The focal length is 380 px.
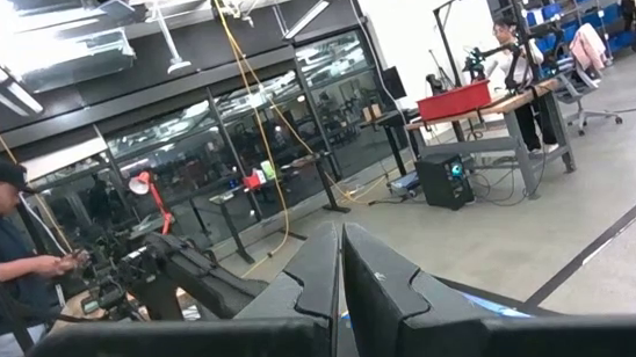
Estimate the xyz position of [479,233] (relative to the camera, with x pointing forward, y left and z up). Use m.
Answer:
(3.007, -1.274, -0.433)

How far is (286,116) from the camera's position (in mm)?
5288

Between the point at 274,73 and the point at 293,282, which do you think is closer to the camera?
the point at 293,282

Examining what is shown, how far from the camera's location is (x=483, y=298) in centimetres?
224.0

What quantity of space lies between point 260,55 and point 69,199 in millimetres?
3037

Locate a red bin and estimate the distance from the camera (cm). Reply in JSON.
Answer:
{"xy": [453, 100], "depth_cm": 349.5}

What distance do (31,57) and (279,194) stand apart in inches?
122.42

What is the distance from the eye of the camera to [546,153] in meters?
3.37

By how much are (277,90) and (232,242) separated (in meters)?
2.17

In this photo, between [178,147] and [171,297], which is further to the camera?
[178,147]

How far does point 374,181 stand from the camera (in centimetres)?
570.5

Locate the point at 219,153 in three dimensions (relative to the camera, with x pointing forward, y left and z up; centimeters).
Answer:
(502.2, 130.6, 33.4)

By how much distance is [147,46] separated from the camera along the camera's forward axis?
15.670 feet

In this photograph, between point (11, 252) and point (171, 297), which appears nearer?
point (171, 297)

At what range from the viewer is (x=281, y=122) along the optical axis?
17.275 feet

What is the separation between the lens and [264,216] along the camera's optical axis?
17.199 feet

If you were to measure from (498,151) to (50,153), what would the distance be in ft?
16.10

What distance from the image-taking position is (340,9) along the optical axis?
554.0 centimetres
